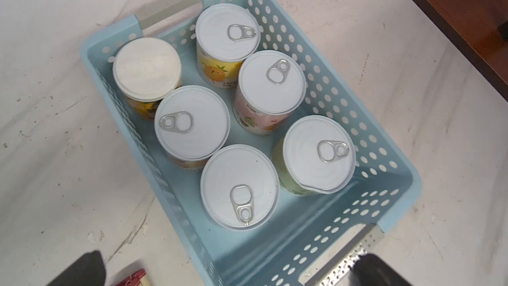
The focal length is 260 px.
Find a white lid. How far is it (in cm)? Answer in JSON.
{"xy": [239, 168], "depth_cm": 25.2}
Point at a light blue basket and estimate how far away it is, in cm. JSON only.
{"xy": [250, 265], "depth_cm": 28.1}
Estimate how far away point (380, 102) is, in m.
0.37
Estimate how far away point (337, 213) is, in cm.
29.8
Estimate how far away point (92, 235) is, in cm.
27.5
